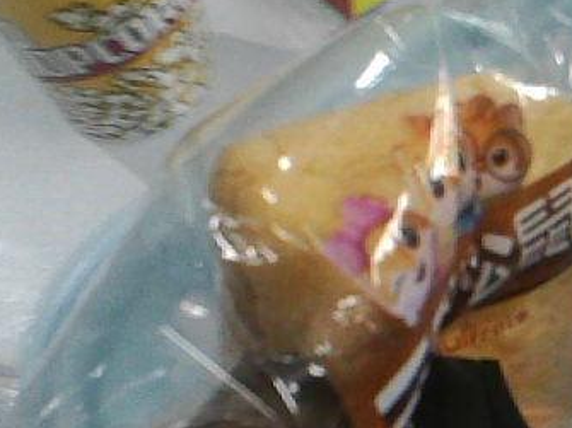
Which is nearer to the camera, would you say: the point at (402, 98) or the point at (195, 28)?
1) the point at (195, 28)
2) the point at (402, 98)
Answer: 2
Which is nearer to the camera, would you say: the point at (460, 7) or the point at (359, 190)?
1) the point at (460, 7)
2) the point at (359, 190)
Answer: 2
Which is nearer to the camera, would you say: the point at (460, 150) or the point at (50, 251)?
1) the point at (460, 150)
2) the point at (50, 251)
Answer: 1
